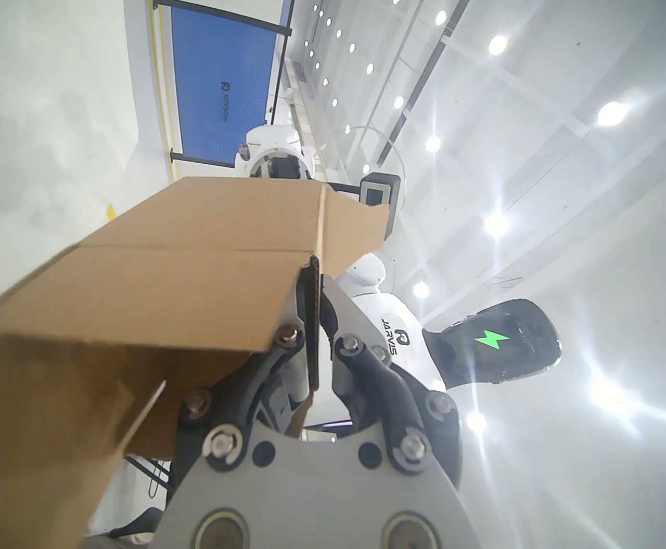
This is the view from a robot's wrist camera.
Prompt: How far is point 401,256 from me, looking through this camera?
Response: Roughly 540.2 centimeters.

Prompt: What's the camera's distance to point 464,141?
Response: Roughly 431.7 centimeters.

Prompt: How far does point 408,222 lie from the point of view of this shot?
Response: Roughly 531.8 centimeters.

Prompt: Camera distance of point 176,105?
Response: Roughly 251.5 centimeters.

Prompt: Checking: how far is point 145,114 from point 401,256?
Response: Roughly 480.5 centimeters.

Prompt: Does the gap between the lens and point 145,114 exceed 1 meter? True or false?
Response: True.

